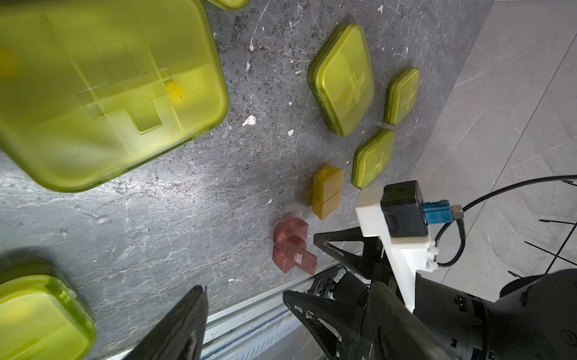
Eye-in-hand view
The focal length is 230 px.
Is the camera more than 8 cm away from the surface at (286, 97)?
Yes
